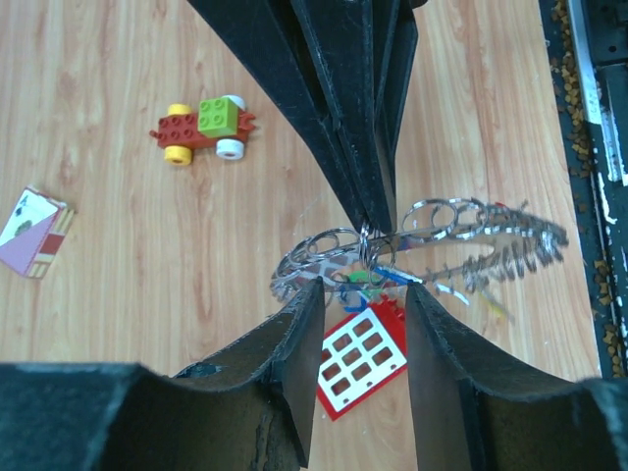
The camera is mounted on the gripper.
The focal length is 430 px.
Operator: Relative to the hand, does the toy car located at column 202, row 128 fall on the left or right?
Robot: Left.
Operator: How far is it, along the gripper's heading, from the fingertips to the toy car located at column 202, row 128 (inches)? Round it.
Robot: Around 10in.
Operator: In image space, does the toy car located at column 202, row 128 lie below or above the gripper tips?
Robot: Above.
